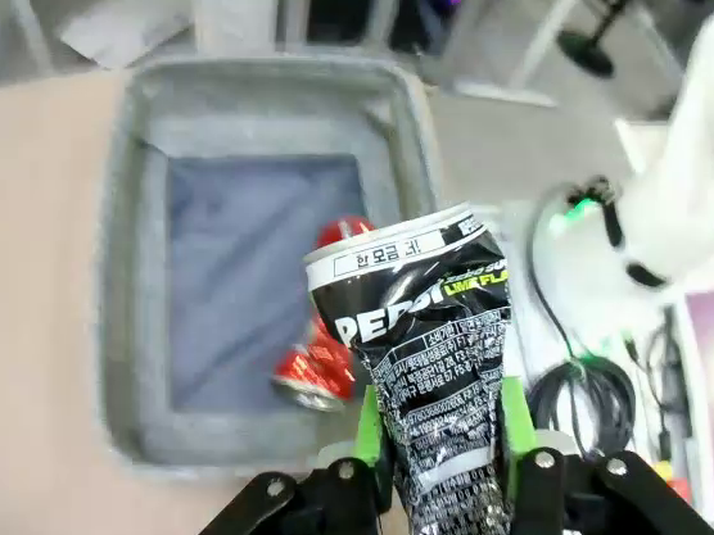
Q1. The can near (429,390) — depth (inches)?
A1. 4.5 inches

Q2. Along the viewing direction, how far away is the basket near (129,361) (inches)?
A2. 11.3 inches

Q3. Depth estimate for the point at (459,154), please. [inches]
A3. 61.4 inches

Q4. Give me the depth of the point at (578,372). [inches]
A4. 19.2 inches

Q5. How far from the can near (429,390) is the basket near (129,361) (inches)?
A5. 9.8 inches

